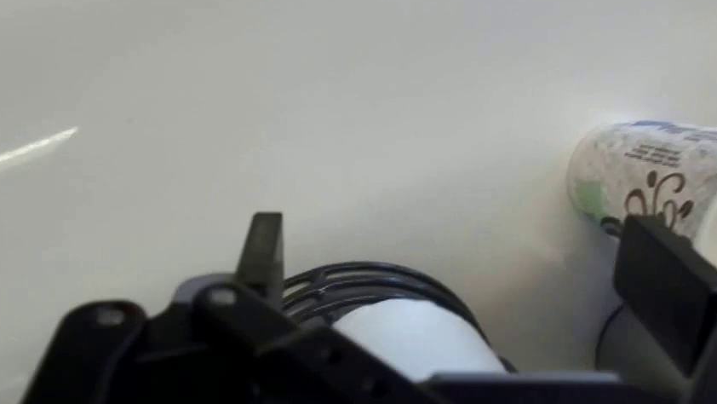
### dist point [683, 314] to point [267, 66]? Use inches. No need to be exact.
8 in

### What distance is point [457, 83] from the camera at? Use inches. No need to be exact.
13 in

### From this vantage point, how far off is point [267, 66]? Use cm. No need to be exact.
30 cm

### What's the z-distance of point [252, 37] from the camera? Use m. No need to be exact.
0.29 m

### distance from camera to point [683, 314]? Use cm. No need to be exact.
13 cm

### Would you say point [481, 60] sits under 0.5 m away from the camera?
yes

